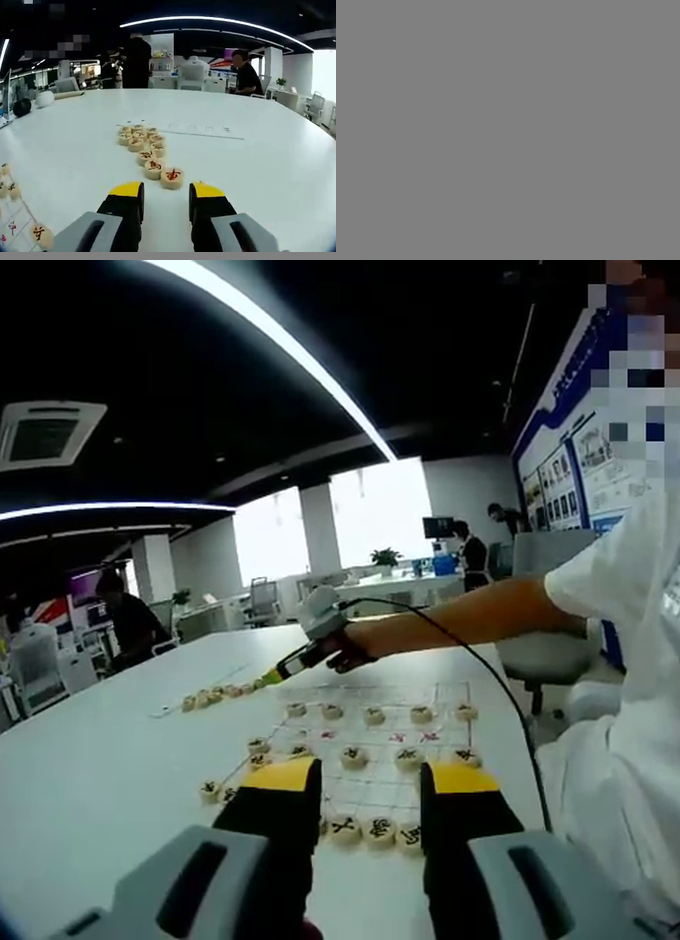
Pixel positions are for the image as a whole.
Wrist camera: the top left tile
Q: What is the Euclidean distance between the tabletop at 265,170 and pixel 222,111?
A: 0.295 m.
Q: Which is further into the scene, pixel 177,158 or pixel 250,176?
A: Pixel 177,158.
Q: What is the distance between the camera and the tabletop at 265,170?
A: 0.151 m.
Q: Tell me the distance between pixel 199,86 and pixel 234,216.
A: 2.414 m.
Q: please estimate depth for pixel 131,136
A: 0.234 m.
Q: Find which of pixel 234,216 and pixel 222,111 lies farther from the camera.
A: Pixel 222,111.
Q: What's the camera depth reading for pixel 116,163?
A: 0.177 m.
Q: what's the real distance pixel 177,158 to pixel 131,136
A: 0.093 m.
